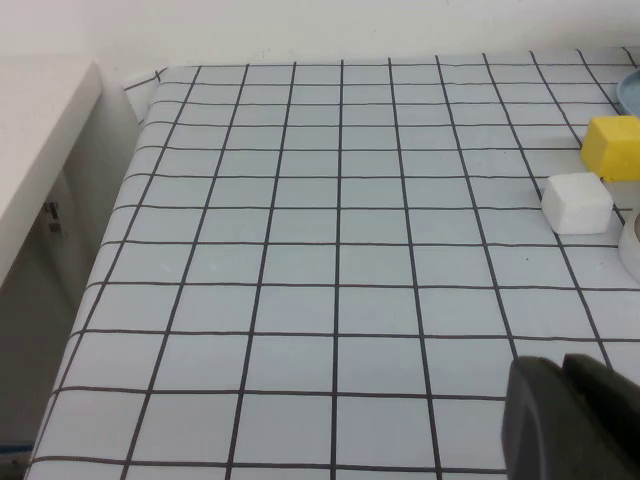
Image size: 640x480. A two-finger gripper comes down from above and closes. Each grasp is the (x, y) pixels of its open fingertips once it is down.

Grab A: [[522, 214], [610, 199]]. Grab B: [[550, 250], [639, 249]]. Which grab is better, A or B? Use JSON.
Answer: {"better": "A", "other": "misses"}

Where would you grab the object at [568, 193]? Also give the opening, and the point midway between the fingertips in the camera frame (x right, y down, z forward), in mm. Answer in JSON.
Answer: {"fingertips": [[531, 225], [620, 212]], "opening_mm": 64, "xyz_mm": [169, -18, 406]}

